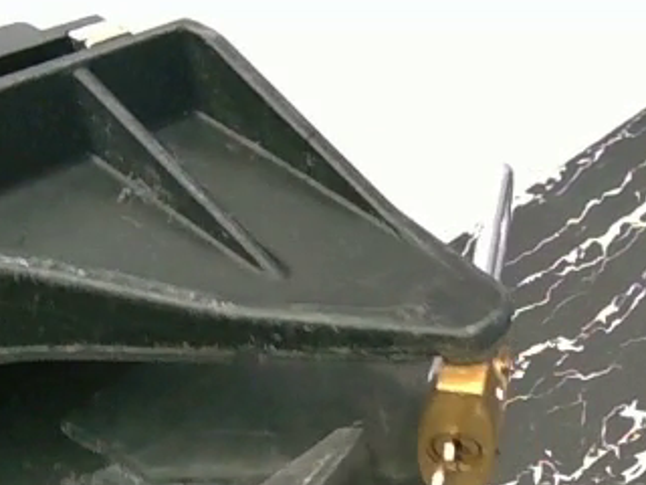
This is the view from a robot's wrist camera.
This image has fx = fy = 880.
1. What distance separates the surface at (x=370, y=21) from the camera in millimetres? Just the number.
665
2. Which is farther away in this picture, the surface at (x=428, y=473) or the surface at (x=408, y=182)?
surface at (x=408, y=182)
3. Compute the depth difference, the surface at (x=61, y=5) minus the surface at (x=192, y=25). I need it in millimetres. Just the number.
453
